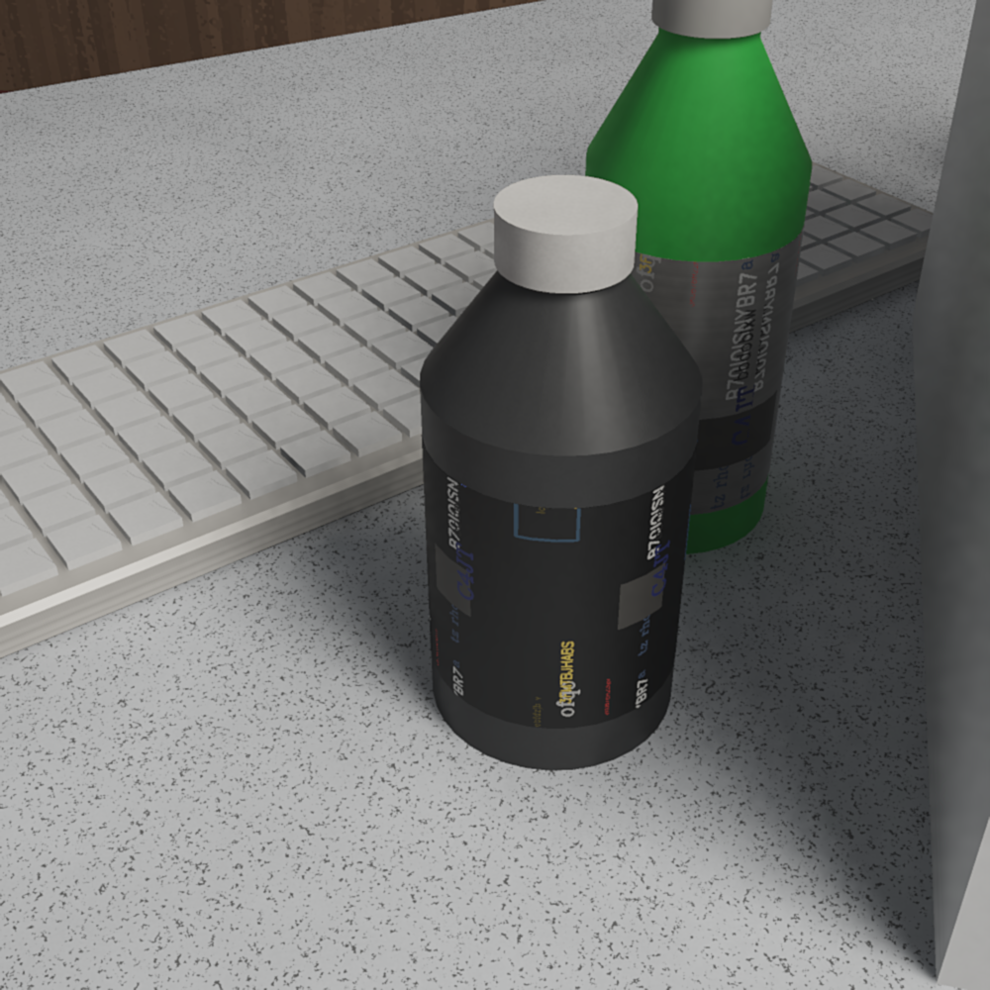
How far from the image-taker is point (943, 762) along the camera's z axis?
0.32m

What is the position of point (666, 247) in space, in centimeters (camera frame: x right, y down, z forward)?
(4.4, -6.4, 34.9)

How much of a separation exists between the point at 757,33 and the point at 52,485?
0.785 feet

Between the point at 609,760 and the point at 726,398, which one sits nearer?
the point at 609,760

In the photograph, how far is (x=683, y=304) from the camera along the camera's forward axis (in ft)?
1.17

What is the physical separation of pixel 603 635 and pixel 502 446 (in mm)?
57

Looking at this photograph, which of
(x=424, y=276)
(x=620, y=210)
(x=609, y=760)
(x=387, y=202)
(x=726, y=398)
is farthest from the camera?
(x=387, y=202)

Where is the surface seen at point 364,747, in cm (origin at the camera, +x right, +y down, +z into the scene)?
(-3.3, 6.4, 34.4)

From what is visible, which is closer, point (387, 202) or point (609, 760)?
point (609, 760)

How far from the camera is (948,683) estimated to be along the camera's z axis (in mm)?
324

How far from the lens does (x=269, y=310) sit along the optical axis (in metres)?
0.50

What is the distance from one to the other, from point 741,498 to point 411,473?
0.339ft

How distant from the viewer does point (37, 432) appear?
436mm

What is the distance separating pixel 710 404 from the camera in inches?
14.78

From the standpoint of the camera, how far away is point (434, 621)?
0.34 meters

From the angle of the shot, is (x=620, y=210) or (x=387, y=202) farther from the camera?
(x=387, y=202)

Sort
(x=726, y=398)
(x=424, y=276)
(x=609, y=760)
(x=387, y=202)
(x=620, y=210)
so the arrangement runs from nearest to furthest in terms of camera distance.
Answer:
(x=620, y=210) < (x=609, y=760) < (x=726, y=398) < (x=424, y=276) < (x=387, y=202)

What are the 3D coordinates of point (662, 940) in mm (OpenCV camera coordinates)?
(37, 98, 297)

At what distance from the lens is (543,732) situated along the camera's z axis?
33.0 cm

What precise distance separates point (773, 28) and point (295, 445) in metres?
0.53

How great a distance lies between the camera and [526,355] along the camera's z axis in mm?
282

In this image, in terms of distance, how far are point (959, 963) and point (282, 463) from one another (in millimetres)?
236
